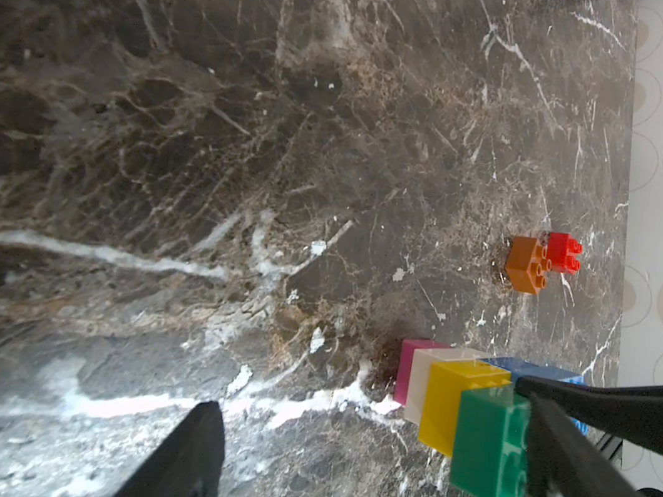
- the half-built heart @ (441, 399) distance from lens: 18.0 centimetres
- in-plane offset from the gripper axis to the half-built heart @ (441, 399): right 2.9 centimetres, down 6.9 centimetres
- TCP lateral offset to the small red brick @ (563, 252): right 18.1 centimetres
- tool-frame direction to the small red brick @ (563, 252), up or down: down
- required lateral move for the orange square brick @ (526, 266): right
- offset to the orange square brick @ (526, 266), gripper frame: right 12.0 centimetres, down 11.4 centimetres, forward 20.7 centimetres
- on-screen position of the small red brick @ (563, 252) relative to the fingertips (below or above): above
